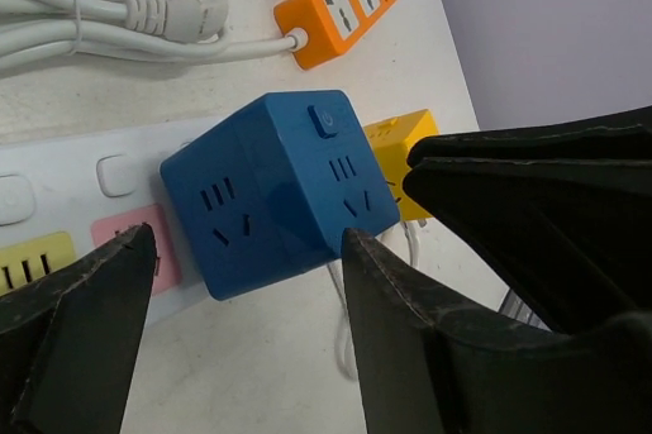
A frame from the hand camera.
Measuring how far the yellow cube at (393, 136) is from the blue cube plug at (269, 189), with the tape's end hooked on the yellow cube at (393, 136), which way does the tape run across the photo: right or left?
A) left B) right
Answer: A)
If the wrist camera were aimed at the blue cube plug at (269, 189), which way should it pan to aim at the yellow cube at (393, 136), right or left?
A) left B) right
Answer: B)
